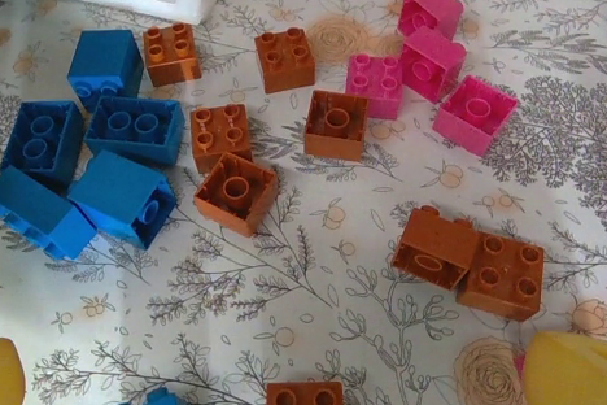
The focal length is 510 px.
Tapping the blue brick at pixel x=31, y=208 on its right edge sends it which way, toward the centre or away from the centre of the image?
Away from the centre
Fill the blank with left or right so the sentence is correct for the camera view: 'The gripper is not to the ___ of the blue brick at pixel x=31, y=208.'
Left
